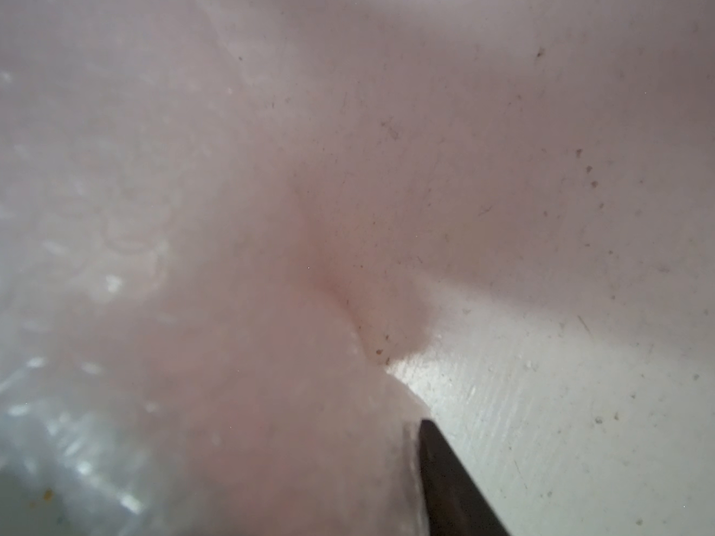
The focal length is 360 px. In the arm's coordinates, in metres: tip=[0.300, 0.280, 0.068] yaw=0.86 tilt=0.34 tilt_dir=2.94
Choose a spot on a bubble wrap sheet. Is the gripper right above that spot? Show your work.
Bubble wrap sheet: pixel (256, 430)
Where the gripper would land: (369, 345)
Offset right in the image: about -0.030 m
Offset up in the image: about -0.008 m
Image right, in the arm's axes = (cos(yaw), sin(yaw)) = (cos(0.86), sin(0.86)) = (0.652, 0.758)
Image up, in the arm's axes = (-sin(yaw), cos(yaw)) = (-0.758, 0.652)
Move = offset right * image right + offset up * image up = -0.030 * (0.652, 0.758) + (-0.008) * (-0.758, 0.652) = (-0.013, -0.028) m
Goal = tip + move = (0.300, 0.280) + (-0.013, -0.028) = (0.287, 0.252) m
Distance to move = sqrt((-0.013)^2 + (-0.028)^2) = 0.031 m
Lined up (within 0.02 m)? 0.031 >= 0.02, so no
